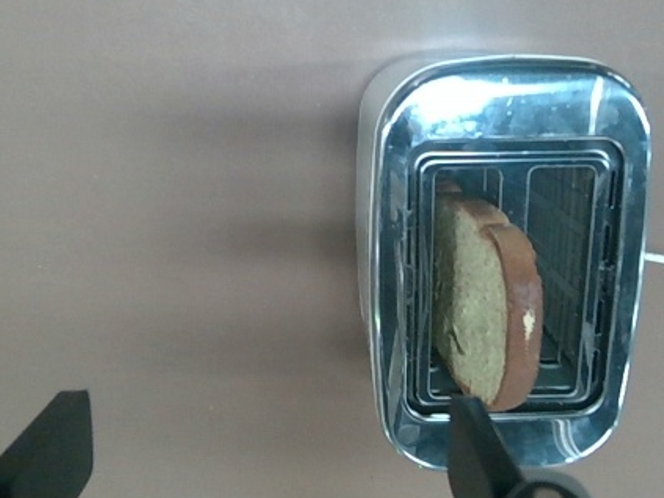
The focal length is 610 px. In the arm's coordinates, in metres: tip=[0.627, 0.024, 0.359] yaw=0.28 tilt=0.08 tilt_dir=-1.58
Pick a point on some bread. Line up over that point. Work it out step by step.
Bread: pixel (488, 286)
Where the gripper would land: (309, 176)
Offset right in the image: about 0.097 m
Offset up in the image: about -0.022 m
Image right, in the arm's axes = (cos(yaw), sin(yaw)) = (cos(0.28), sin(0.28)) = (0.961, 0.276)
Image up, in the arm's axes = (-sin(yaw), cos(yaw)) = (-0.276, 0.961)
Move = offset right * image right + offset up * image up = 0.097 * (0.961, 0.276) + (-0.022) * (-0.276, 0.961) = (0.099, 0.006) m
New position = tip + move = (0.627, 0.024) + (0.099, 0.006) = (0.726, 0.030) m
Distance to move = sqrt(0.099^2 + 0.006^2) = 0.099 m
Lined up before moving (within 0.02 m)? 0.099 >= 0.02, so no
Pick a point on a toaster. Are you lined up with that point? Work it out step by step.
Toaster: pixel (540, 137)
Where the gripper would land: (309, 176)
Offset right in the image: about 0.129 m
Offset up in the image: about 0.052 m
Image right, in the arm's axes = (cos(yaw), sin(yaw)) = (cos(0.28), sin(0.28)) = (0.961, 0.276)
Image up, in the arm's axes = (-sin(yaw), cos(yaw)) = (-0.276, 0.961)
Move = offset right * image right + offset up * image up = 0.129 * (0.961, 0.276) + 0.052 * (-0.276, 0.961) = (0.110, 0.086) m
New position = tip + move = (0.627, 0.024) + (0.110, 0.086) = (0.737, 0.110) m
Distance to move = sqrt(0.110^2 + 0.086^2) = 0.140 m
Lined up (within 0.02 m)? 0.140 >= 0.02, so no
